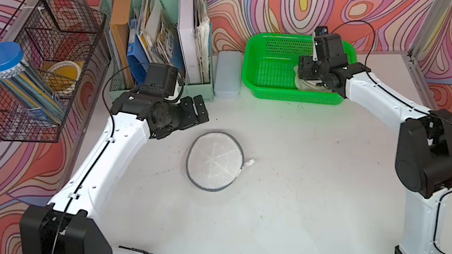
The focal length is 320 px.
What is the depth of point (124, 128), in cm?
52.3
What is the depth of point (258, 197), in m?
0.882
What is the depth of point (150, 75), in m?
0.636
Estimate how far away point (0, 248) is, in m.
0.738
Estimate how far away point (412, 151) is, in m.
0.527
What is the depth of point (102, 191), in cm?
45.0
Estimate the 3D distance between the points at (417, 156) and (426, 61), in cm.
80.0
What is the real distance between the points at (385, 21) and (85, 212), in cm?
110.3
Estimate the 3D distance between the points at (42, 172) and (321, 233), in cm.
77.4
